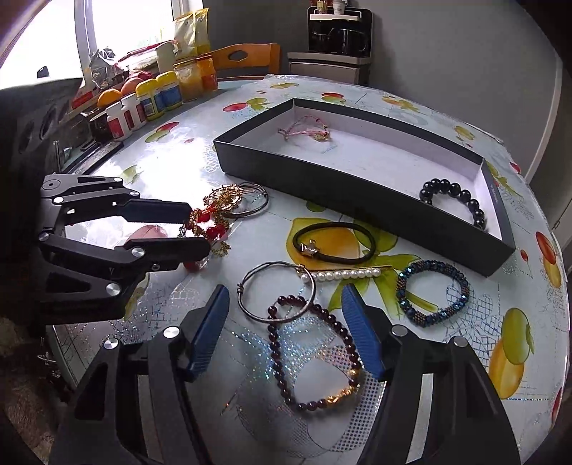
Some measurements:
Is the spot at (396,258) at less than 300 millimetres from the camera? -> Yes
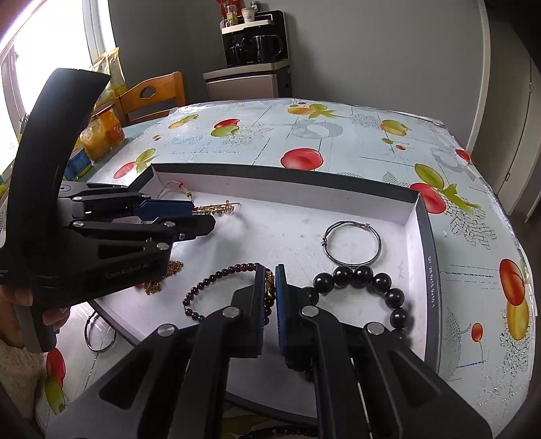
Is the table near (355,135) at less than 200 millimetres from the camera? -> No
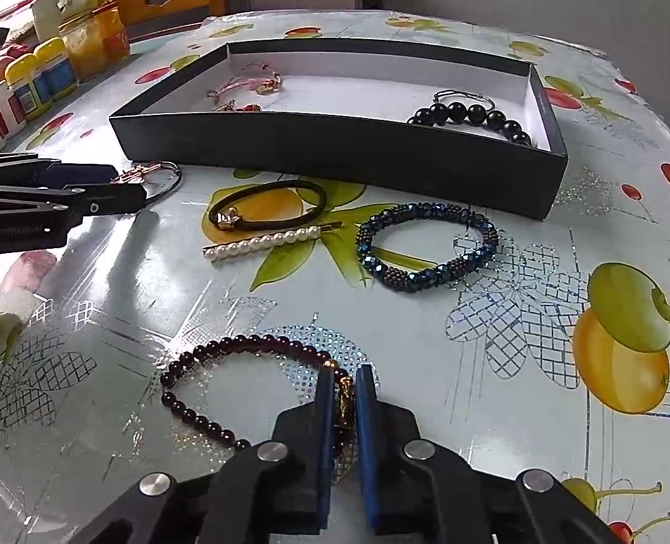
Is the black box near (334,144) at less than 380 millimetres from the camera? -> Yes
